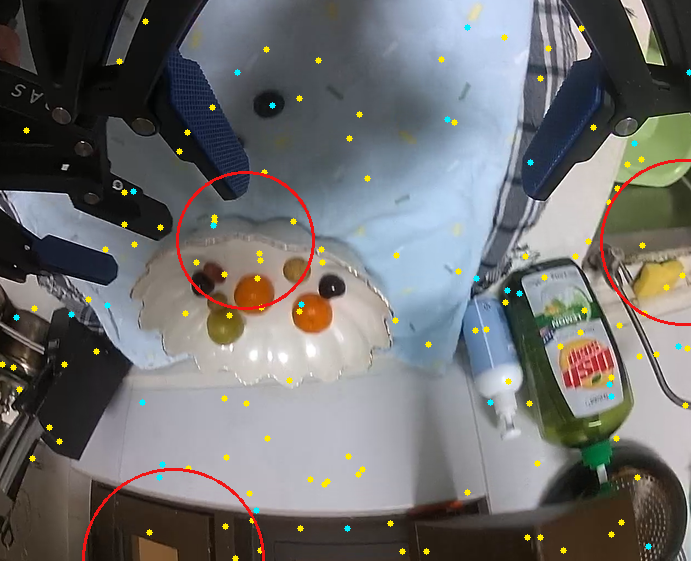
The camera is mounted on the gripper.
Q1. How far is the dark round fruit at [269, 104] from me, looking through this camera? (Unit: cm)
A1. 21.7

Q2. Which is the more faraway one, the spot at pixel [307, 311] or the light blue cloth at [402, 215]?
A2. spot at pixel [307, 311]

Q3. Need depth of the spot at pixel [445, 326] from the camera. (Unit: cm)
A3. 41.6

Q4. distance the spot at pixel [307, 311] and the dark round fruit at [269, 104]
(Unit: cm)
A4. 22.8

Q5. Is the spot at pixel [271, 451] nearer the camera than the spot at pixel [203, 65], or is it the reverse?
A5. spot at pixel [203, 65]

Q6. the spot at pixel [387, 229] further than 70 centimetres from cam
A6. No

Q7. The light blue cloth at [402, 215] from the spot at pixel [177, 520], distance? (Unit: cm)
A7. 59.5

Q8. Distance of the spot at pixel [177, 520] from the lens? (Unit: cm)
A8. 42.1

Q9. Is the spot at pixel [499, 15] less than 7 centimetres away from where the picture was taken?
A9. No

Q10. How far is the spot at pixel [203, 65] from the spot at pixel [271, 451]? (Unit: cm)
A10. 44.5

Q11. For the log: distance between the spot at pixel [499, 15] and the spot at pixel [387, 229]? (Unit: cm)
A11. 22.0

